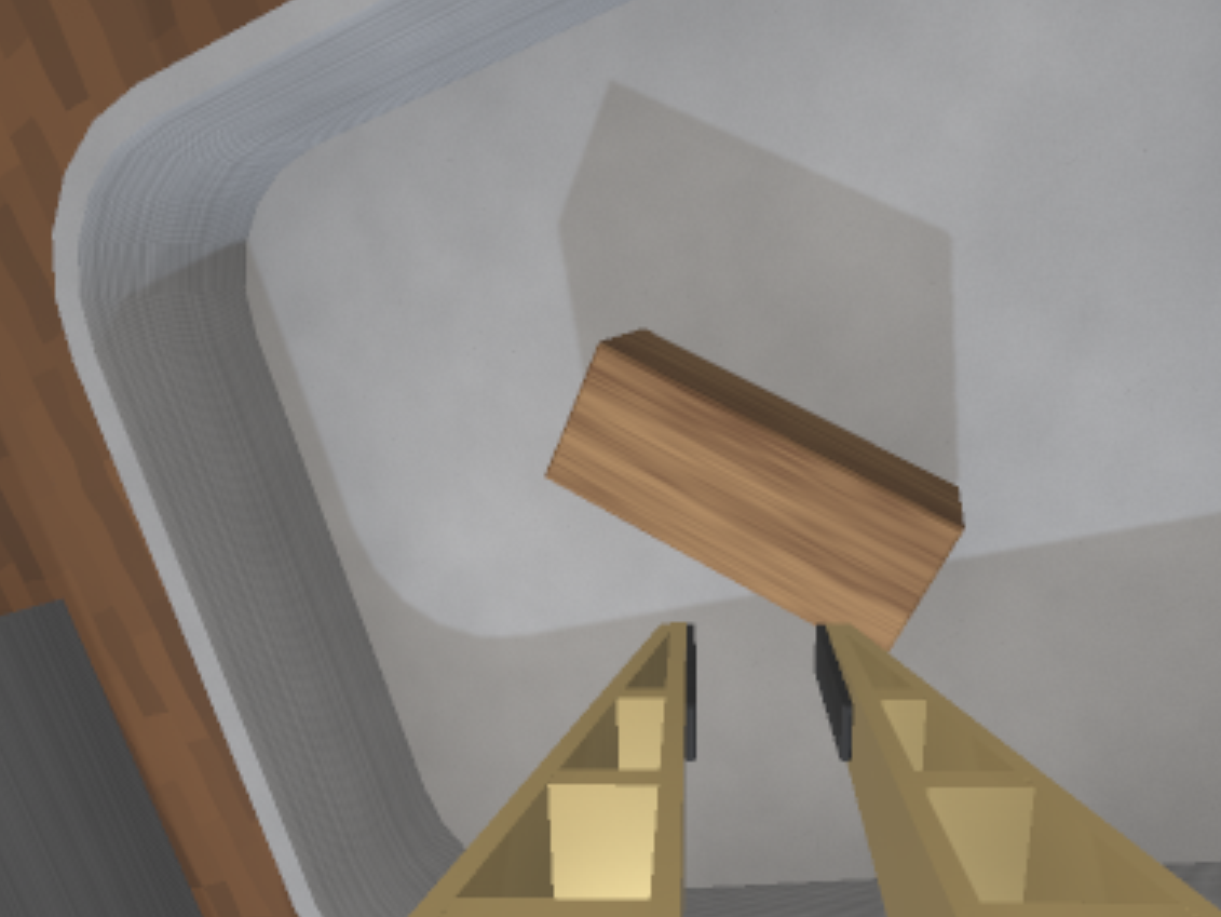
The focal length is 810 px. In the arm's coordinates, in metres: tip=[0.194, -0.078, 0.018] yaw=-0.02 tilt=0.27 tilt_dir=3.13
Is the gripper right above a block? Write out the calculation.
Block: pixel (756, 487)
Going straight down, the gripper lands at: (792, 557)
Gap right in the picture ≈ -0.007 m
Gap up in the picture ≈ 0.015 m
Picture right, in the arm's axes = (cos(yaw), sin(yaw)) = (cos(-0.02), sin(-0.02)) = (1.000, -0.020)
Picture up, in the arm's axes = (-sin(yaw), cos(yaw)) = (0.020, 1.000)
Move = gap right × picture right + gap up × picture up = -0.007 × (1.000, -0.020) + 0.015 × (0.020, 1.000) = (-0.007, 0.015) m
New position = tip + move = (0.194, -0.078) + (-0.007, 0.015) = (0.187, -0.063) m
Length of the move = √((-0.007)² + 0.015²) = 0.017 m
Lined up (within 0.02 m)? 0.017 < 0.02, so yes
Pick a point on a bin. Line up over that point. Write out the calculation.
Bin: pixel (976, 221)
Going straight down, the gripper lands at: (792, 557)
Gap right in the picture ≈ 0.034 m
Gap up in the picture ≈ 0.069 m
Picture right, in the arm's axes = (cos(yaw), sin(yaw)) = (cos(-0.02), sin(-0.02)) = (1.000, -0.020)
Picture up, in the arm's axes = (-sin(yaw), cos(yaw)) = (0.020, 1.000)
Move = gap right × picture right + gap up × picture up = 0.034 × (1.000, -0.020) + 0.069 × (0.020, 1.000) = (0.035, 0.068) m
New position = tip + move = (0.194, -0.078) + (0.035, 0.068) = (0.229, -0.010) m
Length of the move = √(0.035² + 0.068²) = 0.076 m
Lined up before the move (within 0.02 m)? 0.076 ≥ 0.02, so no
